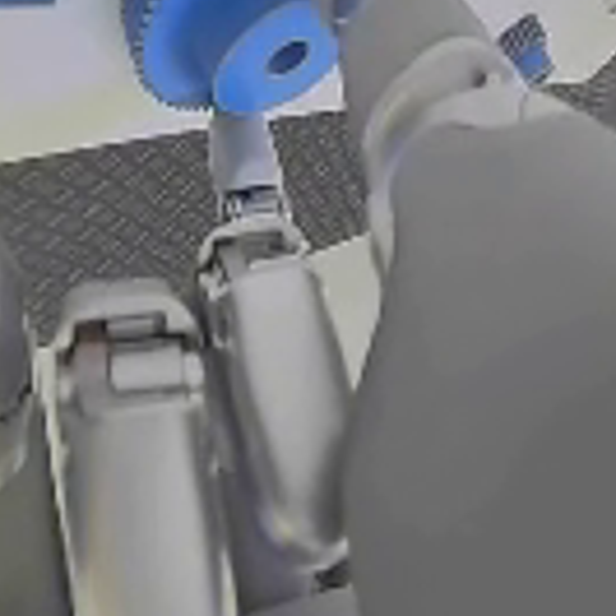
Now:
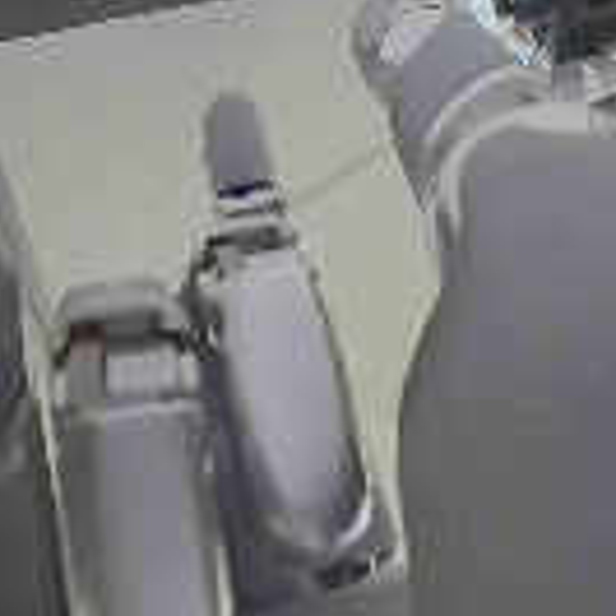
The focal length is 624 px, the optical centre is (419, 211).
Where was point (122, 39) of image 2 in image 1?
[322, 262]
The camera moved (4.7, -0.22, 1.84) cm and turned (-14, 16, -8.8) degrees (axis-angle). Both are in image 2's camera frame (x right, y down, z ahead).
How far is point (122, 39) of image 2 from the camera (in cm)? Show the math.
Same point in image 1: (322, 262)
Lens distortion: too large to triangulate
Estimated depth ≈ 97.2 cm
